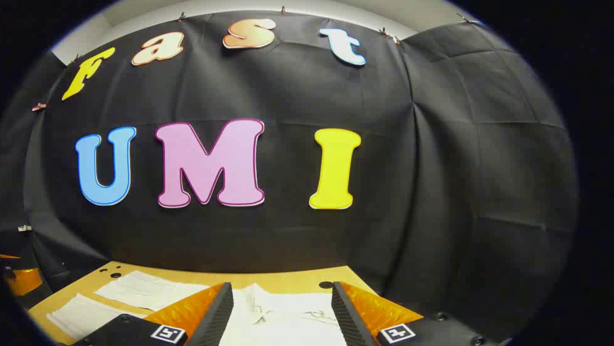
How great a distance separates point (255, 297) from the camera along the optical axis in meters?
0.434

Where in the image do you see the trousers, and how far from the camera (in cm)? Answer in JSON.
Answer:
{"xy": [281, 336], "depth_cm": 28.8}

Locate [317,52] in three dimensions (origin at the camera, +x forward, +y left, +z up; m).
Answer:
(0.578, -0.053, 0.477)

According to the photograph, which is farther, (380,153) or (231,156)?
(380,153)

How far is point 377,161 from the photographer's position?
0.671 meters

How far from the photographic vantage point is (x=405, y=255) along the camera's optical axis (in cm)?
66.8

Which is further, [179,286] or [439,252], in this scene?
[439,252]

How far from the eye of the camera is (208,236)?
574 mm

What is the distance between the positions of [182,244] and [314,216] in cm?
47.8

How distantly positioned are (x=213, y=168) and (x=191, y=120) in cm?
18.8

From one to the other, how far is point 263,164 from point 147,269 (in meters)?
0.660

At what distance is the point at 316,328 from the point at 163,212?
607 mm

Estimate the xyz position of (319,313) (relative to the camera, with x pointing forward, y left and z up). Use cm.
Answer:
(38.1, -4.6, -39.1)

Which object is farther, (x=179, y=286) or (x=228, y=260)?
(x=228, y=260)

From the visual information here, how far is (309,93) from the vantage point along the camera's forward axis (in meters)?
0.591

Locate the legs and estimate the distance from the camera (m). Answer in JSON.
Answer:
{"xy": [131, 295], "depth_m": 0.305}

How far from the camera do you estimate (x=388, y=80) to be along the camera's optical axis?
651 millimetres

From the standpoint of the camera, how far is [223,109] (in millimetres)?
537

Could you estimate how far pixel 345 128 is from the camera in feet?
2.083
